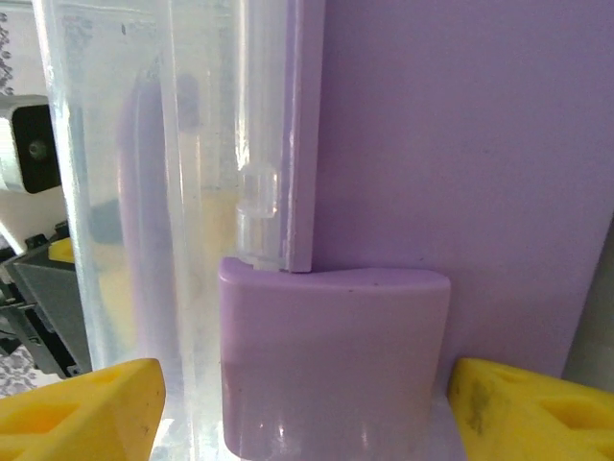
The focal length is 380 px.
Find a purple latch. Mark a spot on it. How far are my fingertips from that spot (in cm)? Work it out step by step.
Where the fingertips would meet: at (309, 377), depth: about 9.3 cm
Purple latch: at (335, 365), depth: about 7.8 cm
Ahead = object depth - fingertip depth = 7.8 - 9.3 = -1.5 cm
Right of the fingertips: about 0.5 cm
Down from the fingertips: about -0.8 cm
Total distance = sqrt(ahead^2 + right^2 + down^2) = sqrt((-1.5)^2 + 0.5^2 + (-0.8)^2) = 1.8 cm
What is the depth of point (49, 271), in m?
0.139
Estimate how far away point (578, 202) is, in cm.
7.8
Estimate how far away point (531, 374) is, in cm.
7.9
